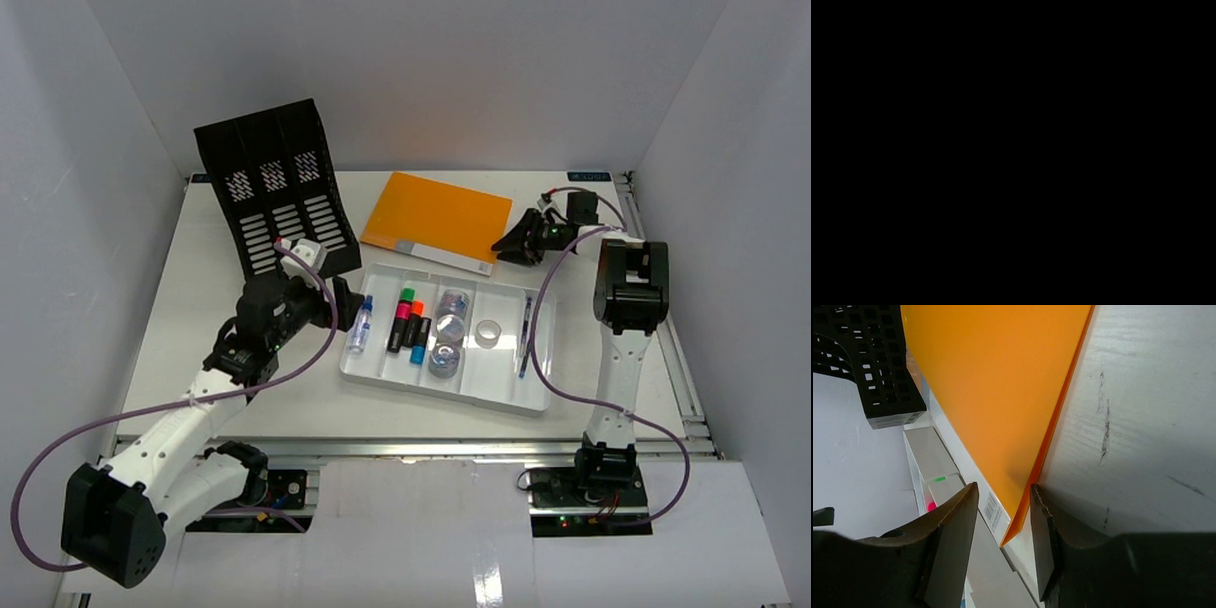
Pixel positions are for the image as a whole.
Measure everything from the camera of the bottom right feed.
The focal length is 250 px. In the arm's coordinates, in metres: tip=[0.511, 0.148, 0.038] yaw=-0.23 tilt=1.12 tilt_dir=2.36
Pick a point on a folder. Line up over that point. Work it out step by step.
Folder: pixel (996, 387)
Where the gripper would land: (1017, 483)
Error right in the image ≈ -0.026 m
Error up in the image ≈ 0.055 m
Image right, in the arm's axes = (cos(yaw), sin(yaw)) = (cos(-0.23), sin(-0.23)) = (0.974, -0.228)
Image up, in the arm's axes = (-sin(yaw), cos(yaw)) = (0.228, 0.974)
Move = error right × image right + error up × image up = -0.026 × (0.974, -0.228) + 0.055 × (0.228, 0.974) = (-0.013, 0.059) m
New position = tip + move = (0.511, 0.148) + (-0.013, 0.059) = (0.498, 0.207) m
Length of the move = √((-0.013)² + 0.059²) = 0.060 m
Lined up before the move (within 0.02 m)? 0.060 ≥ 0.02, so no
